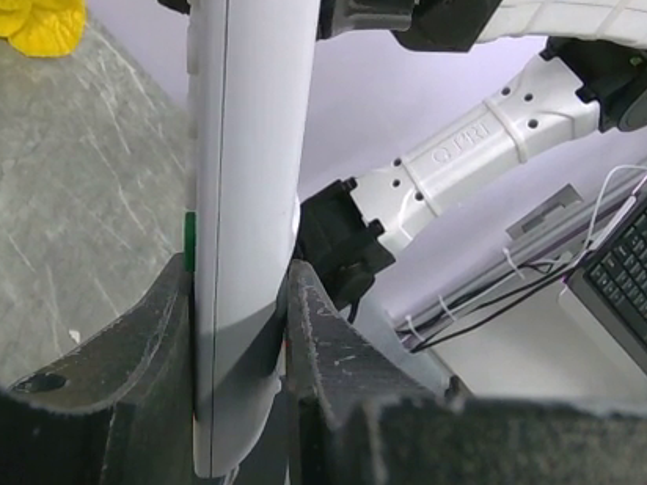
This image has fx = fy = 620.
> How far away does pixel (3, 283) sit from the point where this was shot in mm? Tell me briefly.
362 millimetres or so.
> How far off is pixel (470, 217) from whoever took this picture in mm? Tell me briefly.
Estimated at 855 millimetres.
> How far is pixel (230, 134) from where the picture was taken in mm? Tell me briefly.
88 millimetres.
